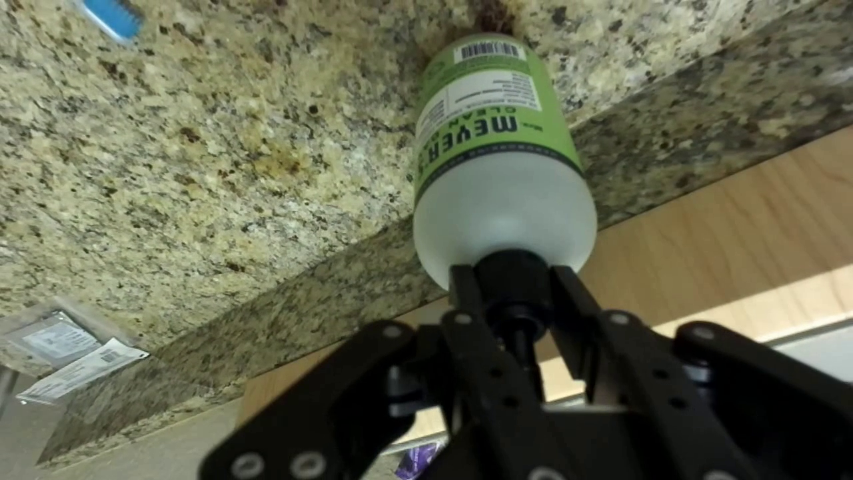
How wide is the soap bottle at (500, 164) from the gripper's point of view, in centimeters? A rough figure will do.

My estimate is 6 centimeters.

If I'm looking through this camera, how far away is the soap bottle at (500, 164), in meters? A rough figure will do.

Close to 0.16 meters.

